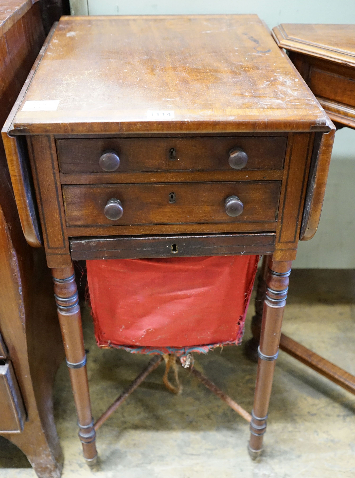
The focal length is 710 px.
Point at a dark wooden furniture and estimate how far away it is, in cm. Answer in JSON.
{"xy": [166, 159], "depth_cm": 108.4}
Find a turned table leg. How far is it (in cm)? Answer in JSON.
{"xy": [74, 354], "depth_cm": 128.4}
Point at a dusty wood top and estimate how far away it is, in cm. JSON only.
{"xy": [165, 80], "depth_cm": 113.8}
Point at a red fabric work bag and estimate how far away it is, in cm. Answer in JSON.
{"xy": [170, 301], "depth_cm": 130.5}
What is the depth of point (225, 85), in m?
1.122
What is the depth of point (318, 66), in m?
1.274
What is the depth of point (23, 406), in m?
1.331
